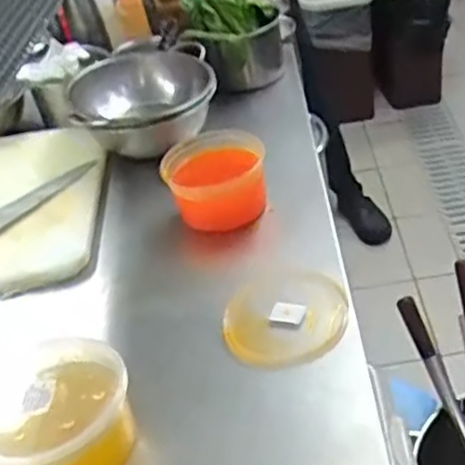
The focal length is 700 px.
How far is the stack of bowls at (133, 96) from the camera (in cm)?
126.6
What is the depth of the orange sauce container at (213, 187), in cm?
100.5
